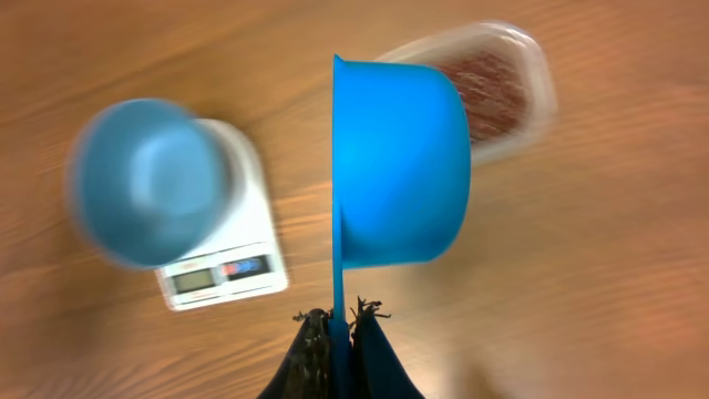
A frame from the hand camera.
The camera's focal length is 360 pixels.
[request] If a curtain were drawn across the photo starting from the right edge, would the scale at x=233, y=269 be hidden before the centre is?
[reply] no
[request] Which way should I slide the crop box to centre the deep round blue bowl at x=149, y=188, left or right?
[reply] left
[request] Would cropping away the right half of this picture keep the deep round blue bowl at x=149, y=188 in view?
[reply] yes
